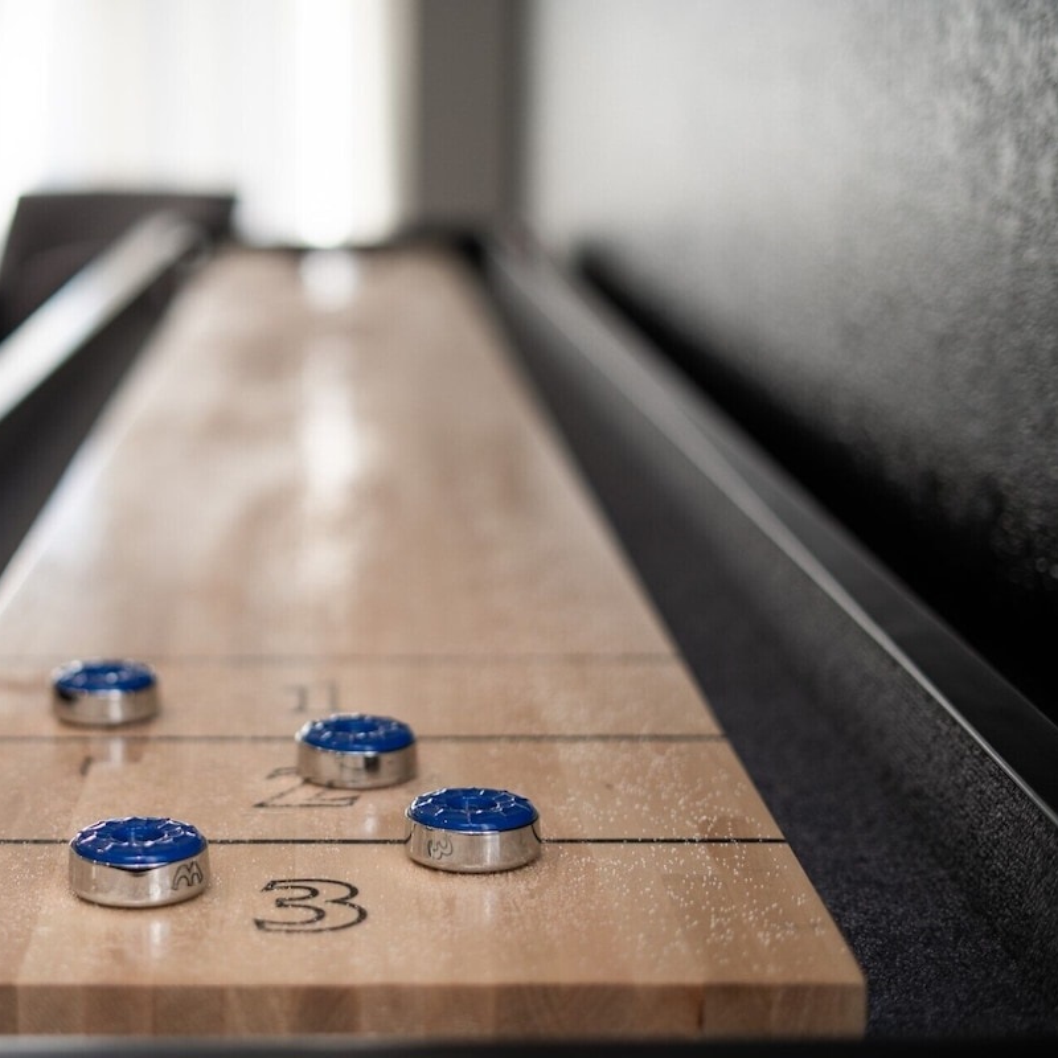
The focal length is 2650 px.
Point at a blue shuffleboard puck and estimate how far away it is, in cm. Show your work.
Pixel: (138, 861)
Edge pixels: (69, 864), (206, 860)
Apparent span = √((206 − 69)² + (864 − 860)²) = 137 px
True span ≈ 6.2 cm
Depth = focal length × true span ÷ apparent span = 2650 × 6.2 ÷ 137 = 119.9 cm
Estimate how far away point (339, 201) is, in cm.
601.8
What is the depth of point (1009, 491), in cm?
161.3
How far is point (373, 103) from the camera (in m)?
5.98
